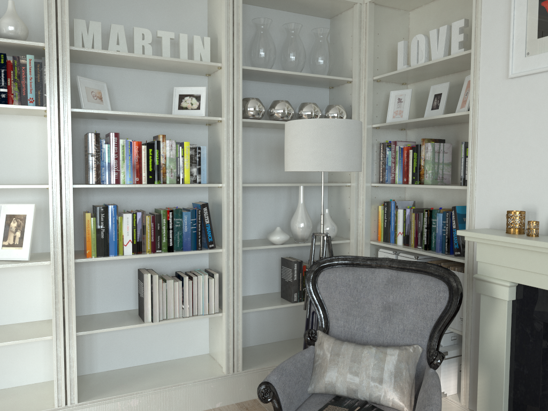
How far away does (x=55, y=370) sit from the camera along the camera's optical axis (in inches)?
99.7

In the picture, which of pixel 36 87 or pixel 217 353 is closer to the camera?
pixel 36 87

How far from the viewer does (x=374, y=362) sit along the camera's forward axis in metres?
2.14

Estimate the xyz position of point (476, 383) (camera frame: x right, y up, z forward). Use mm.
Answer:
(1074, -943, 2515)

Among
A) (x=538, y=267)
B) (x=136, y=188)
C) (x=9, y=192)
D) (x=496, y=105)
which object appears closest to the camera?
(x=538, y=267)

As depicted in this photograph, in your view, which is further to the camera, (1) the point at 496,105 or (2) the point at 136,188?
(2) the point at 136,188

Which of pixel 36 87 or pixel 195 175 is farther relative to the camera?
pixel 195 175

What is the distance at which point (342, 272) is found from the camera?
8.05 feet

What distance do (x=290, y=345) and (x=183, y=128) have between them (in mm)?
1731

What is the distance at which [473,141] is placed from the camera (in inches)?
98.2

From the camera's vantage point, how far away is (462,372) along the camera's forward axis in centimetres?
259

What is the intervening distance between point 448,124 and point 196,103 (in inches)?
64.2

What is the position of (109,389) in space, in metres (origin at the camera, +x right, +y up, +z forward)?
(-0.96, -1.07, 2.77)

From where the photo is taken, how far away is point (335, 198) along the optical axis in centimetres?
360

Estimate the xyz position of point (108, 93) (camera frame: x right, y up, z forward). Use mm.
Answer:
(-1021, 691, 2925)

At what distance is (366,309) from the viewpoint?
2.36 m

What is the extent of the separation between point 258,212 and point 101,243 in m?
1.16

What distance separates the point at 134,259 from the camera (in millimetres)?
3057

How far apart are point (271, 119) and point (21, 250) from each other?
5.49 ft

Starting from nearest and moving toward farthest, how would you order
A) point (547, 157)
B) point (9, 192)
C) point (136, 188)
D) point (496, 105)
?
point (547, 157), point (496, 105), point (9, 192), point (136, 188)

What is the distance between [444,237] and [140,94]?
6.80 ft

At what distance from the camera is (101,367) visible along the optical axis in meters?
3.01

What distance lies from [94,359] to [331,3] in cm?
283
